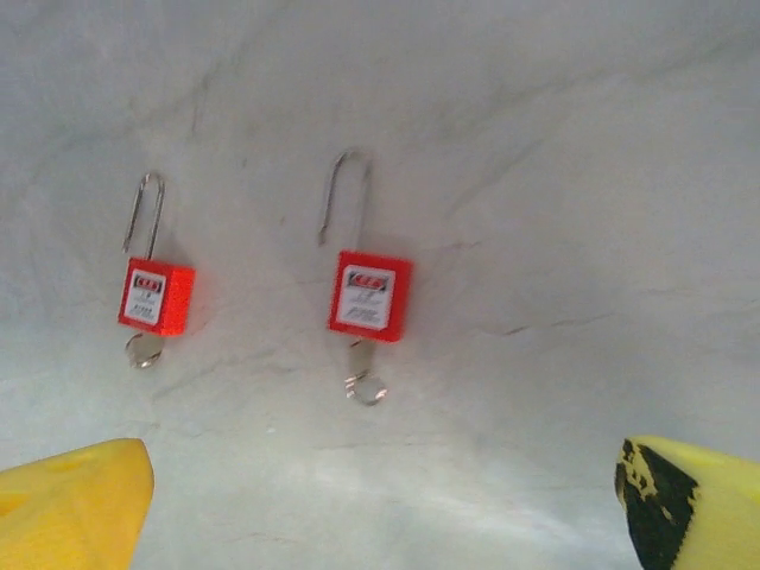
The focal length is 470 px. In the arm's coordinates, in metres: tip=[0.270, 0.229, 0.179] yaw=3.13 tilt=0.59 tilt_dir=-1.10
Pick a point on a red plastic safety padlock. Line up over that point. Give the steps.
Red plastic safety padlock: at (157, 296)
Going straight down, the gripper lands at: (473, 367)
Offset right in the picture ≈ -0.192 m
Offset up in the picture ≈ 0.042 m
Picture right, in the arm's axes = (cos(yaw), sin(yaw)) = (cos(3.13), sin(3.13)) = (-1.000, 0.012)
Picture up, in the arm's axes = (-sin(yaw), cos(yaw)) = (-0.012, -1.000)
Move = offset right * picture right + offset up * picture up = -0.192 * (-1.000, 0.012) + 0.042 * (-0.012, -1.000) = (0.191, -0.044) m
Goal = tip + move = (0.270, 0.229) + (0.191, -0.044) = (0.461, 0.185) m
Length of the move = sqrt(0.191^2 + (-0.044)^2) = 0.196 m
Already lined up (within 0.02 m)? 0.196 >= 0.02, so no
